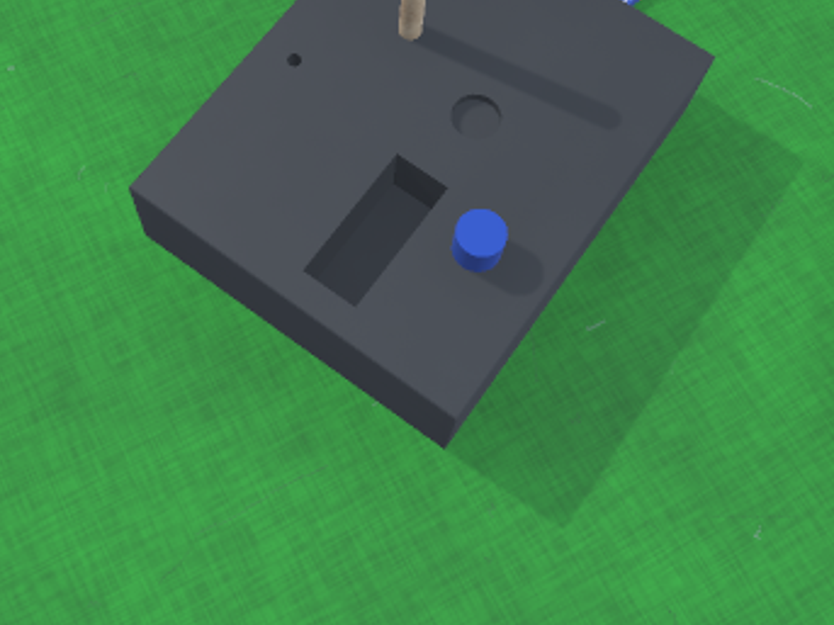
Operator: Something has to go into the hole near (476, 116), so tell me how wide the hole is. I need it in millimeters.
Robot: 18mm
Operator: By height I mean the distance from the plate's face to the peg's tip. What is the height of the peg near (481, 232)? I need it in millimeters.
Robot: 13mm
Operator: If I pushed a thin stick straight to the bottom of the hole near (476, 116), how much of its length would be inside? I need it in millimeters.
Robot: 4mm
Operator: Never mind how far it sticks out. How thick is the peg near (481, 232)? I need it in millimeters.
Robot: 16mm
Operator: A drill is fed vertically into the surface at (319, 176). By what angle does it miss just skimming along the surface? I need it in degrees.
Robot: 90 deg
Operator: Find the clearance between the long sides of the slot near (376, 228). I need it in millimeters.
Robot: 21mm
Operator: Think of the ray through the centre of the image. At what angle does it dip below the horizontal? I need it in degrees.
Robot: 71 deg
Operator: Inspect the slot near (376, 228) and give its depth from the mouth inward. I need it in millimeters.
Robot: 24mm
